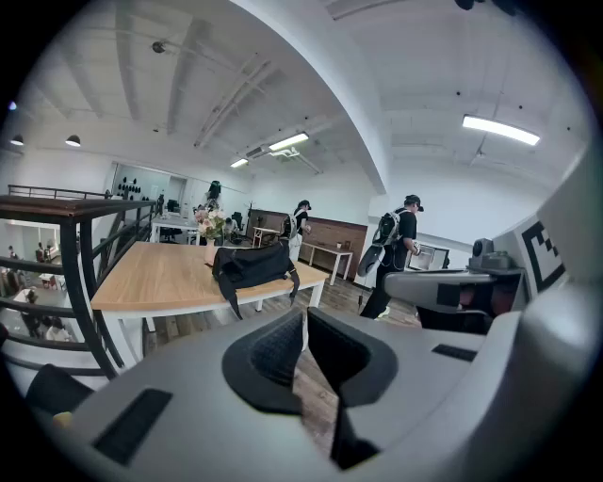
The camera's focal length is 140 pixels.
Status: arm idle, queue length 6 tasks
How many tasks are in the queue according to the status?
6 tasks
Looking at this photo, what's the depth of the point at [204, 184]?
4.94 meters
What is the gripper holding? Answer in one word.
Nothing
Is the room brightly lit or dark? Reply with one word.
Bright
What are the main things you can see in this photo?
There are wooden-topped tables, a black bag, flowers, people wearing backpacks, a dark railing, ceiling lights and parts of a grey gripper.
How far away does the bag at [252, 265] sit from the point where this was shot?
0.61 meters
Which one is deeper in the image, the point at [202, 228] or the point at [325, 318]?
the point at [202, 228]
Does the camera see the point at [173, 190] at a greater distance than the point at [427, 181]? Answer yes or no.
yes
